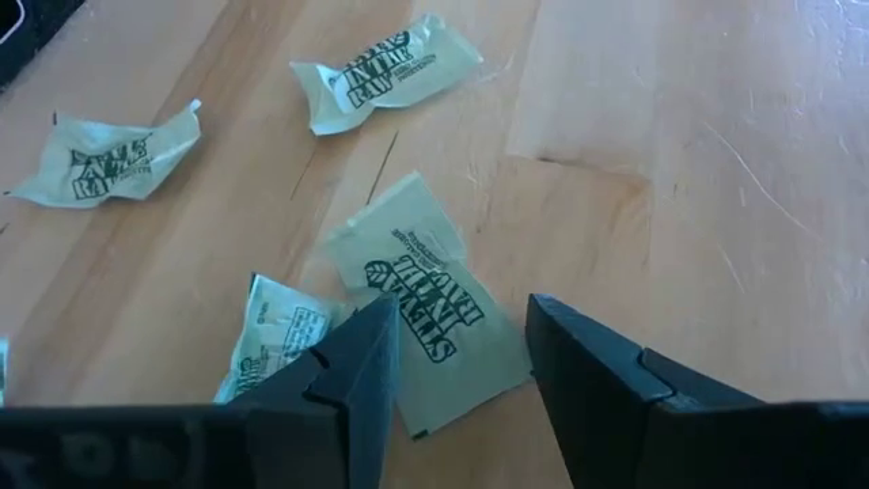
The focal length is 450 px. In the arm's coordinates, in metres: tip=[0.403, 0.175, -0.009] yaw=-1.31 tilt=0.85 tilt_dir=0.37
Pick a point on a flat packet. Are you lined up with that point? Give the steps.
Flat packet: at (406, 265)
Spot straight below the gripper: (474, 316)
Gap right in the picture: about -0.017 m
Gap up in the picture: about 0.013 m
Picture right, in the arm's axes = (cos(yaw), sin(yaw)) = (cos(-1.31), sin(-1.31)) = (0.258, -0.966)
Picture up, in the arm's axes = (-sin(yaw), cos(yaw)) = (0.966, 0.258)
Move = gap right * picture right + gap up * picture up = -0.017 * (0.258, -0.966) + 0.013 * (0.966, 0.258) = (0.008, 0.020) m
Target = tip + move = (0.403, 0.175) + (0.008, 0.020) = (0.411, 0.195) m
Length of the move = sqrt(0.008^2 + 0.020^2) = 0.022 m
Lined up (within 0.02 m)? 0.022 >= 0.02, so no
